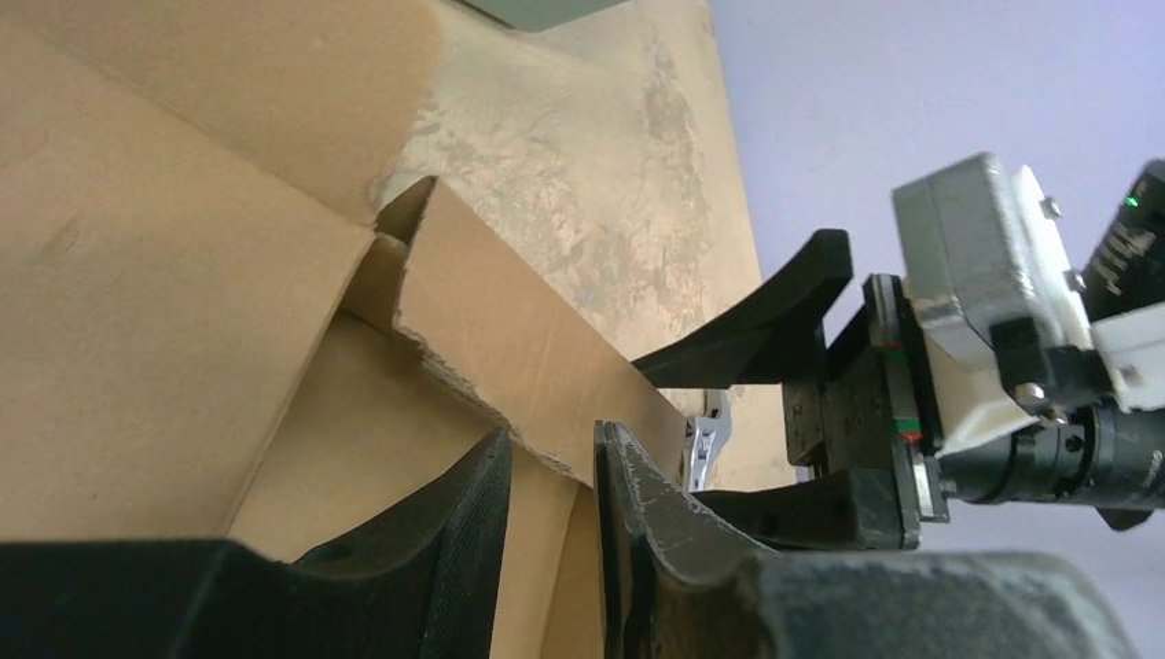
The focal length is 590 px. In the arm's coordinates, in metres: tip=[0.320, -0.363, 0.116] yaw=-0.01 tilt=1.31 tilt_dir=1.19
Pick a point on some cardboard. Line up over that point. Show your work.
Cardboard: at (272, 349)
Spot straight below the gripper: (334, 450)
Gap right in the image ≈ -0.053 m
Gap up in the image ≈ 0.017 m
Image right, in the arm's axes = (cos(yaw), sin(yaw)) = (cos(-0.01), sin(-0.01)) = (1.000, -0.010)
Image up, in the arm's axes = (-sin(yaw), cos(yaw)) = (0.010, 1.000)
Move = gap right · image right + gap up · image up = -0.053 · (1.000, -0.010) + 0.017 · (0.010, 1.000) = (-0.053, 0.018) m
Target = tip + move = (0.320, -0.363) + (-0.053, 0.018) = (0.267, -0.345) m
Length of the move = √((-0.053)² + 0.018²) = 0.056 m
Already lined up (within 0.02 m)? 0.056 ≥ 0.02, so no
